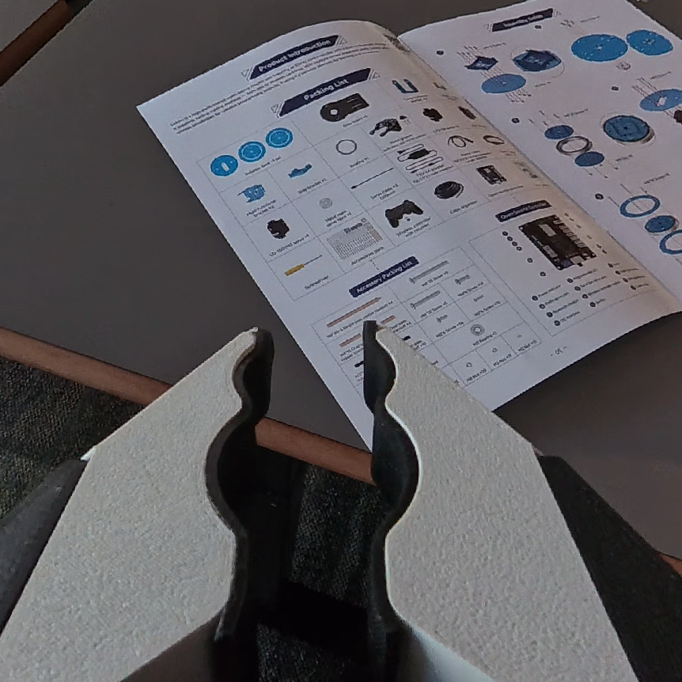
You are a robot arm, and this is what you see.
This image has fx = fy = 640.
Query: Which has the larger distance to the camera, the open printed booklet at column 507, row 191 or the spot at pixel column 646, row 471? Use a full sentence.
Result: For the open printed booklet at column 507, row 191 versus the spot at pixel column 646, row 471, the deeper object is the open printed booklet at column 507, row 191.
Query: How far back is the spot at pixel column 312, row 228 relative to the spot at pixel column 109, row 607, as seen by the camera? Use a full sentence.
Result: With the spot at pixel column 109, row 607 set to zero depth, the spot at pixel column 312, row 228 sits at 28.4 centimeters.
Query: Please report the distance between the lens and the spot at pixel column 651, row 217. Use a full sentence.
Result: The distance from the camera to the spot at pixel column 651, row 217 comes out to 40.0 centimeters.
